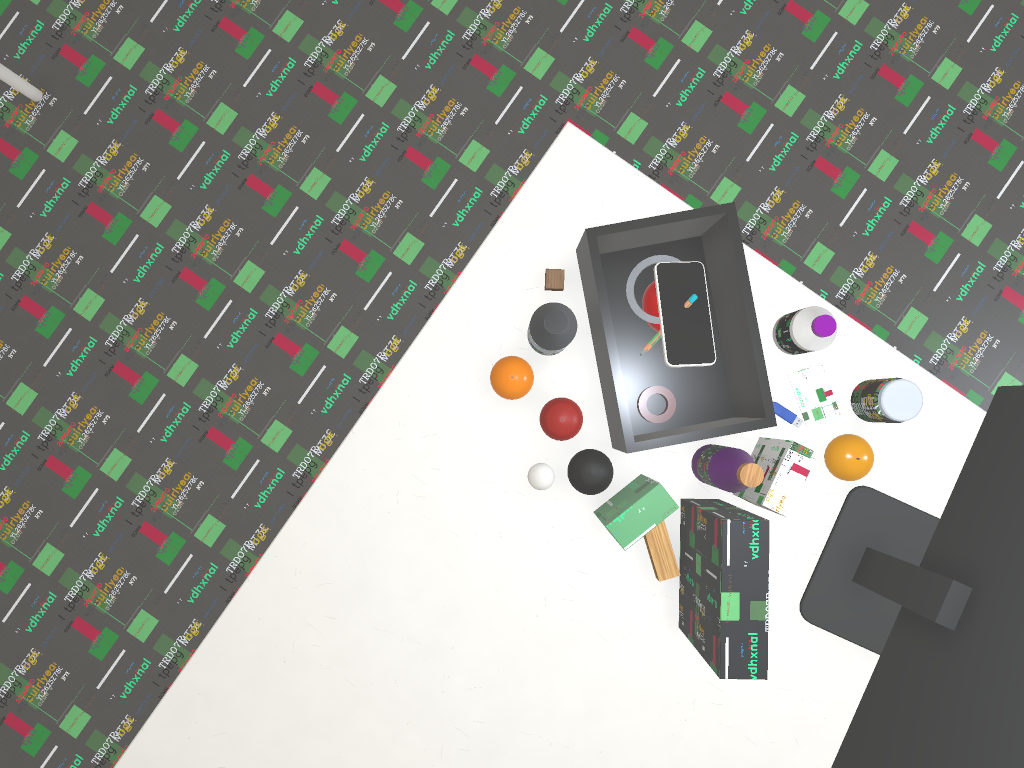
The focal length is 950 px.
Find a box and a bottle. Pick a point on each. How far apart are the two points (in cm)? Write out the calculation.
Box: pixel (725, 586), depth ≈ 113.7 cm
Bottle: pixel (551, 328), depth ≈ 120.9 cm
Difference across the image ≈ 37.5 cm
Depth difference = 120.9 − 113.7 = 7.2 cm
Distance = √(difference across the image² + depth difference²) = √(37.5² + 7.2²) = 38.2 cm
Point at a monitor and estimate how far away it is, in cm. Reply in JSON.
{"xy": [942, 624], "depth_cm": 112.7}
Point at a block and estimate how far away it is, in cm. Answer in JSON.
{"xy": [554, 279], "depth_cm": 138.9}
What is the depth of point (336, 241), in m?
2.139
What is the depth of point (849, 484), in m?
1.411
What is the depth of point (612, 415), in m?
1.329
